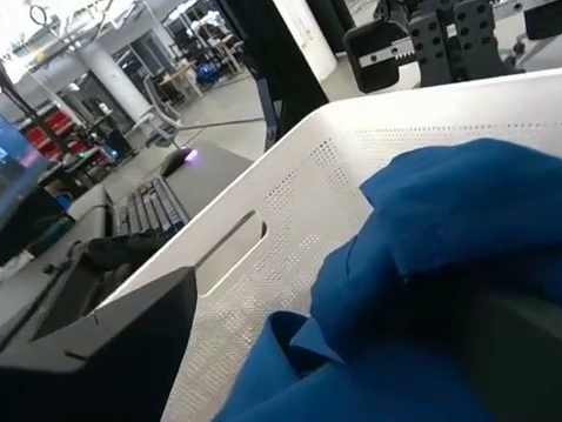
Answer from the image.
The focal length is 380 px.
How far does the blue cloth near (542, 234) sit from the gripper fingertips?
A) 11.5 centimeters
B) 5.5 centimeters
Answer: B) 5.5 centimeters
